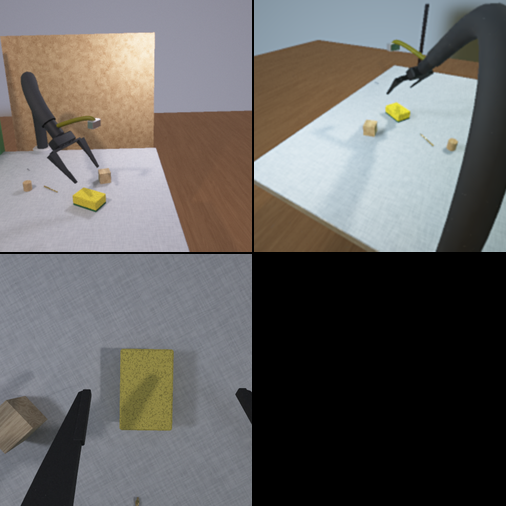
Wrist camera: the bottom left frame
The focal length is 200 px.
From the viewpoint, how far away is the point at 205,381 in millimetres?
251

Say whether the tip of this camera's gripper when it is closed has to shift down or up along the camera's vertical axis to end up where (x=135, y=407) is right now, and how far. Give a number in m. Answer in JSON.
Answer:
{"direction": "down", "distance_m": 0.022}

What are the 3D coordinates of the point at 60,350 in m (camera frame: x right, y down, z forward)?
(-0.083, -0.037, 0.248)

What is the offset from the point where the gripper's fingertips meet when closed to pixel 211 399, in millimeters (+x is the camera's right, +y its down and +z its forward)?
(82, 16, 108)

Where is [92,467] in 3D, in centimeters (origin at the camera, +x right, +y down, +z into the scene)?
(-4.3, 11.2, 25.3)

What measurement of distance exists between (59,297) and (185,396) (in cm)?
20.1

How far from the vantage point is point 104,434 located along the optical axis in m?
0.25

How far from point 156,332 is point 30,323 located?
160 millimetres

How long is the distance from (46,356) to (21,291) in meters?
0.09

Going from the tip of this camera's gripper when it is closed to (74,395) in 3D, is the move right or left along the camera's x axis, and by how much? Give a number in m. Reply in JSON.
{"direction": "left", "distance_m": 0.093}

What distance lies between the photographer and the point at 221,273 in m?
0.25

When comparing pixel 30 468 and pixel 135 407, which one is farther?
pixel 30 468

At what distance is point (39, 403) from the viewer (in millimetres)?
250

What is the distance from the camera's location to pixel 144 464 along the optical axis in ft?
0.83

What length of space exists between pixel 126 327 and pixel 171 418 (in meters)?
0.12

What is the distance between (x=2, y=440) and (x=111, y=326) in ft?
0.59

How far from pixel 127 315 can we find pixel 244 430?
8.26 inches

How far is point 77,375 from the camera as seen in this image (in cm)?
24.9

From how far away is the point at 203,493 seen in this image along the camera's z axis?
0.838 ft

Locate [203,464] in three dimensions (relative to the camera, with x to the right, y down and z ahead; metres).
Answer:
(0.100, 0.108, 0.254)

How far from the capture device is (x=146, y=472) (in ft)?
0.83

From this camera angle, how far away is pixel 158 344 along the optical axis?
0.25 metres

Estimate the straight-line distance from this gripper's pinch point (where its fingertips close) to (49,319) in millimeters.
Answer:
182
